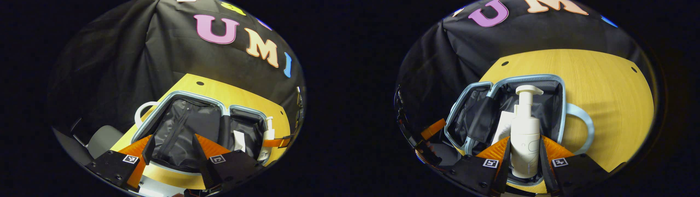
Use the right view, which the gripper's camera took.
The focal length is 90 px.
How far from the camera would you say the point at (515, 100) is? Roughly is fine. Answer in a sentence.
From the lens, the point at (515, 100) is about 30 centimeters away.
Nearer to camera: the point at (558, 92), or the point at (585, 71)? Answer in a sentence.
Comparing the point at (558, 92) and the point at (585, 71), the smaller distance from the camera belongs to the point at (558, 92).
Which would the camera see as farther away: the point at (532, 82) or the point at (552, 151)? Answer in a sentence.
Comparing the point at (532, 82) with the point at (552, 151), the object at greater depth is the point at (532, 82).
